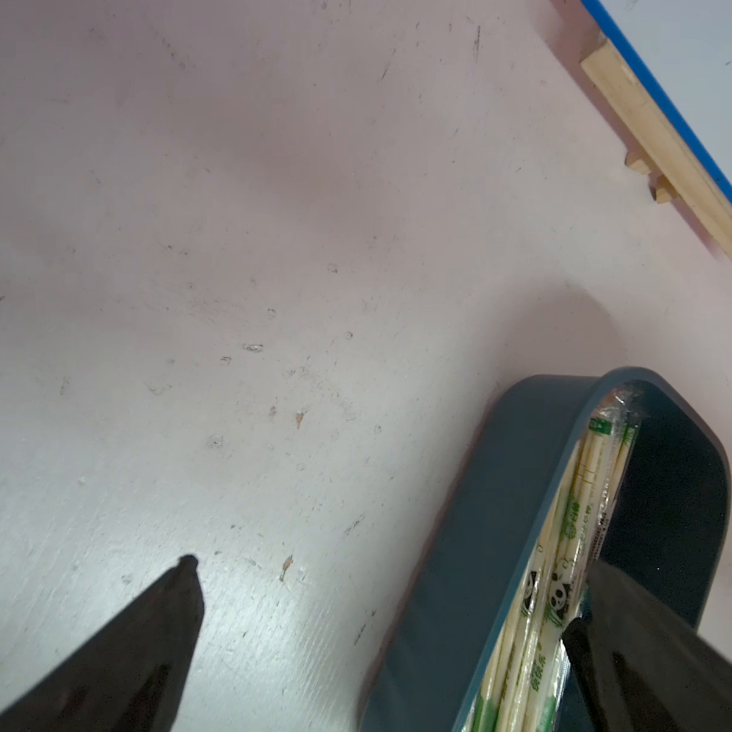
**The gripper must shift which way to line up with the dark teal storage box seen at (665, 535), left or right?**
right

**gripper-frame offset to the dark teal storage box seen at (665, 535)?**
181 millimetres right / 128 millimetres down / 128 millimetres forward

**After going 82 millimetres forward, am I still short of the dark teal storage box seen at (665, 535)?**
yes

